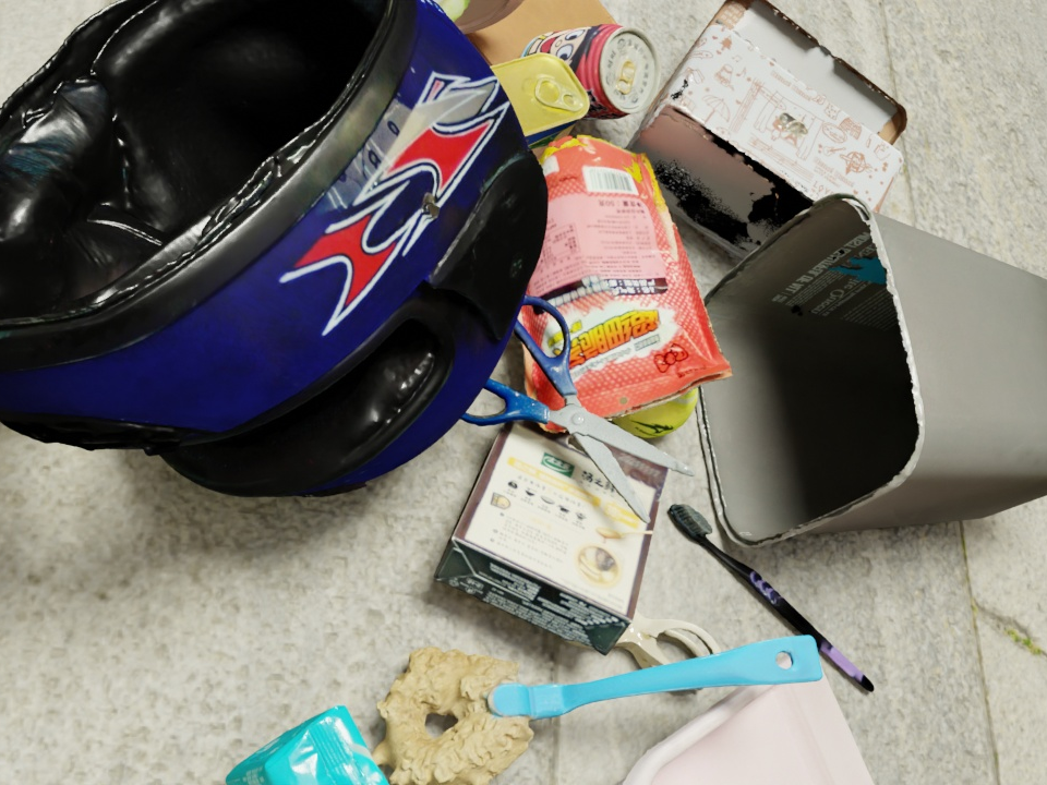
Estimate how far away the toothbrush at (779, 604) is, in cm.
68.4
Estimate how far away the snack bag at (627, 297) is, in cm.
67.1
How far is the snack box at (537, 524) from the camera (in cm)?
61.1
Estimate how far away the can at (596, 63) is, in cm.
74.4
